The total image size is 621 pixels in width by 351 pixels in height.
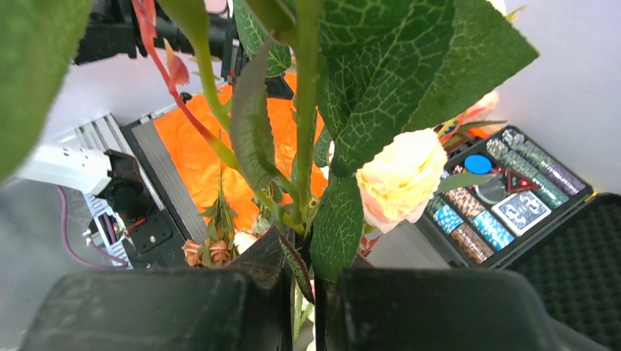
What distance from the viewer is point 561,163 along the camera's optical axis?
647 mm

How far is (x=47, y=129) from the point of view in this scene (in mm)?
743

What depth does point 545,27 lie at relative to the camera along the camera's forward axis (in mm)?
584

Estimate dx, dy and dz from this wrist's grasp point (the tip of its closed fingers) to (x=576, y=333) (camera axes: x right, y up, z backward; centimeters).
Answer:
(34.2, -18.4, -25.2)

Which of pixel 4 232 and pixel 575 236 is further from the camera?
pixel 4 232

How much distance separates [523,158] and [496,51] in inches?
27.80

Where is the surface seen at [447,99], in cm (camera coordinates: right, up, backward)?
(3.3, 1.9, -7.7)

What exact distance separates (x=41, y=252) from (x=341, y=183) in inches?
30.33

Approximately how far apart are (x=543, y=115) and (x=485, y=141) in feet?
0.428

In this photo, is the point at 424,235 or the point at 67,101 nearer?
the point at 424,235

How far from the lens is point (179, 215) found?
657mm

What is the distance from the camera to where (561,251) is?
0.545 meters

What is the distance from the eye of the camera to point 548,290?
0.492m

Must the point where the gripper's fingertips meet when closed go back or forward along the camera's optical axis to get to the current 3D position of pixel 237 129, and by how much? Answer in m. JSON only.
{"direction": "back", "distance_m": 0.075}

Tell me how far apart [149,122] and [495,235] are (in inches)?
31.96

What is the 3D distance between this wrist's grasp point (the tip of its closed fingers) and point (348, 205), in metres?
0.067

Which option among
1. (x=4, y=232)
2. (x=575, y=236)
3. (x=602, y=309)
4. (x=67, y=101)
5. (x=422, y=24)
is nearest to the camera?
(x=422, y=24)

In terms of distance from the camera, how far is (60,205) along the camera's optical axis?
0.672 meters

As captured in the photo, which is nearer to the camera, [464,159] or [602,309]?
[602,309]

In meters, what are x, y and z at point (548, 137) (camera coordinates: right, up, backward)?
(0.516, 0.085, -0.686)

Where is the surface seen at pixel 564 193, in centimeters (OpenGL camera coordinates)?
(48.6, -3.3, -60.4)

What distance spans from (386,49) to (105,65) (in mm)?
851

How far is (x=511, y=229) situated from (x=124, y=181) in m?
0.693

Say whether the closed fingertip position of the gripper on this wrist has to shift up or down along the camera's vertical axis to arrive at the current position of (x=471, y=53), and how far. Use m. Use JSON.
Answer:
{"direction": "up", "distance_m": 0.044}

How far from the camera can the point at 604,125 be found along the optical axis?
23.21 inches

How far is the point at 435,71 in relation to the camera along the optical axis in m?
0.063

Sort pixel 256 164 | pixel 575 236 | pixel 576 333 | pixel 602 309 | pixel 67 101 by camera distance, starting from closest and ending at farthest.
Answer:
pixel 256 164 → pixel 576 333 → pixel 602 309 → pixel 575 236 → pixel 67 101
